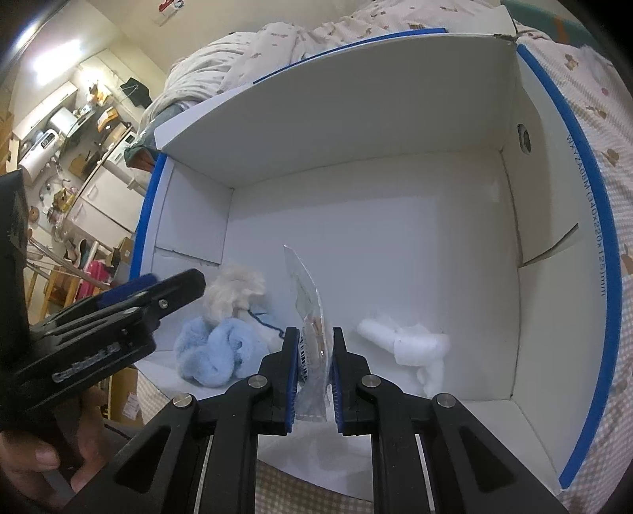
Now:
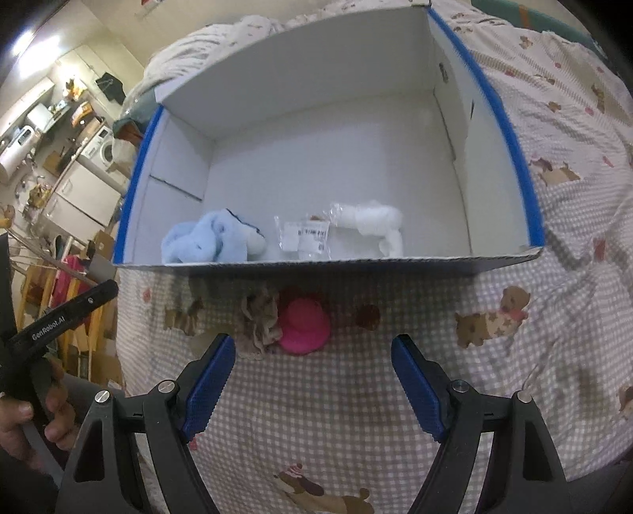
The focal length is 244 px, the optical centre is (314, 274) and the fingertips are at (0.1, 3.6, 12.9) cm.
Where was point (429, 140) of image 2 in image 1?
[494, 225]
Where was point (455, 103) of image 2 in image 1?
[536, 190]
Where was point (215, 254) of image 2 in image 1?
[232, 375]
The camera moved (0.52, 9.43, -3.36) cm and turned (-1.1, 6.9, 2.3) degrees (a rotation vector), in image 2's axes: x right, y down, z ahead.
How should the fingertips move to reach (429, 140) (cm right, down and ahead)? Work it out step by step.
Same point in image 1: (494, 225)
Lens distortion: too large to triangulate
Estimated depth ~ 20.4 cm
Right of the camera ~ 11.9 cm
Down from the camera ~ -13.9 cm
Offset = (right, down, depth) - fingertips = (11.9, -13.9, 20.4) - (0.1, 3.6, 12.9) = (11.8, -17.5, 7.5) cm
Would closing now pinch that exact spot? no
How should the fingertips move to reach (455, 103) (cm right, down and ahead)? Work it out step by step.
Same point in image 1: (536, 190)
Lens distortion: too large to triangulate
Estimated depth ~ 14.9 cm
Right of the camera ~ 12.4 cm
Down from the camera ~ -15.2 cm
Offset = (right, down, depth) - fingertips = (12.4, -15.2, 14.9) - (0.1, 3.6, 12.9) = (12.3, -18.8, 2.0) cm
Would closing now pinch that exact spot? no
